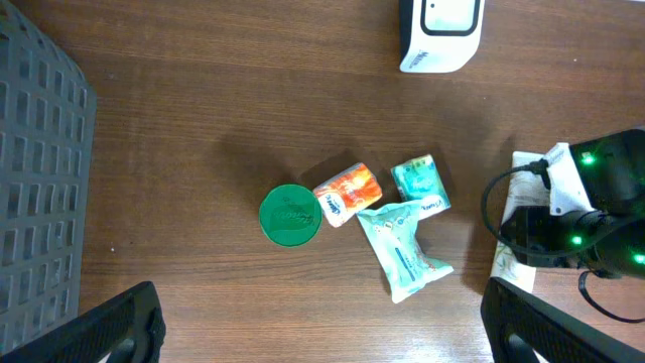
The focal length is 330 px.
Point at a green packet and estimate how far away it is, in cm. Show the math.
Pixel: (415, 174)
Opposite edges: (410, 160), (432, 214)
Apparent size = √((432 − 410)² + (214 − 160)²) = 58 px
Real size ≈ 7.5 cm
Distance from the camera = focal length × real size ÷ apparent size = 330 × 7.5 ÷ 58 = 42.7 cm
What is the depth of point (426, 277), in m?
0.400
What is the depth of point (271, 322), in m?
0.415
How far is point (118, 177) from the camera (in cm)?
39.7
